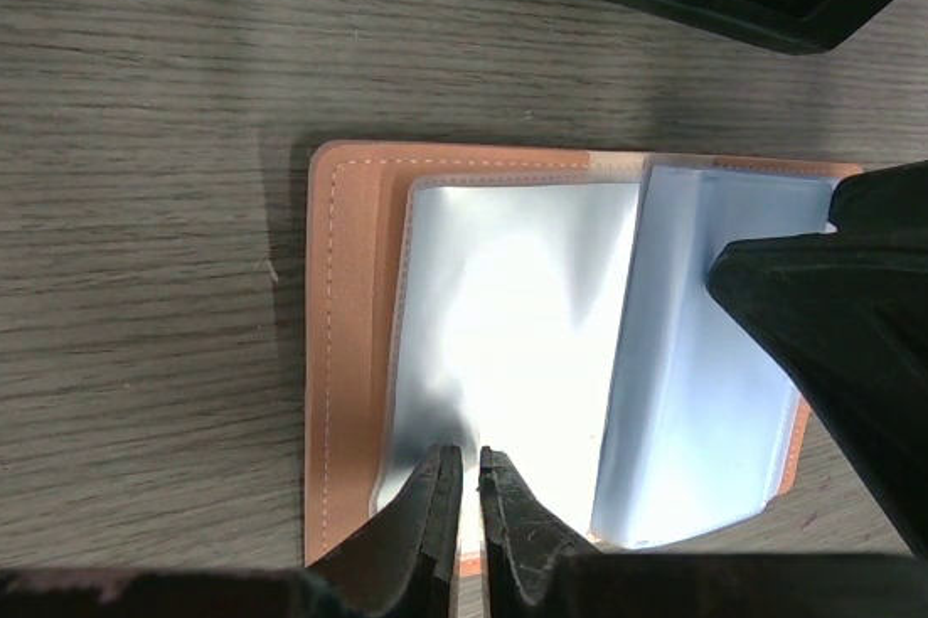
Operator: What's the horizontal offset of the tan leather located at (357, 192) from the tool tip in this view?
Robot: 20 mm left, approximately.
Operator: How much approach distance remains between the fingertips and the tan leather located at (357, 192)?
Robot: Close to 25 mm.
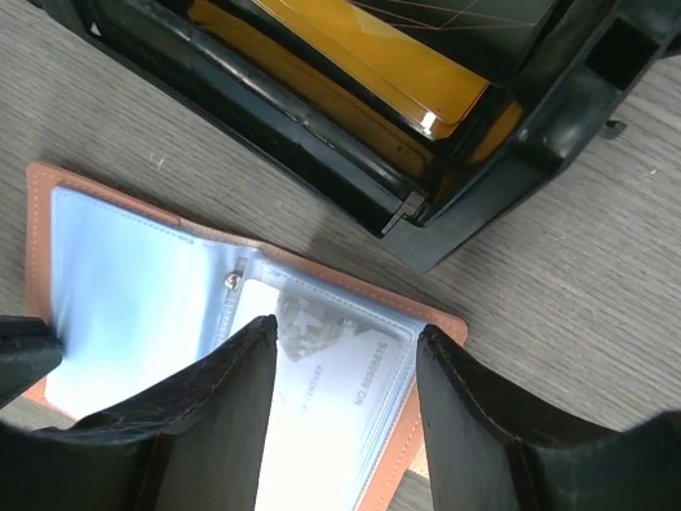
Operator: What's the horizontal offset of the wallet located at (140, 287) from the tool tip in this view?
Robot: 72 mm left, approximately.
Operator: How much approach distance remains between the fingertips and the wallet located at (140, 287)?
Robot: Close to 26 mm.
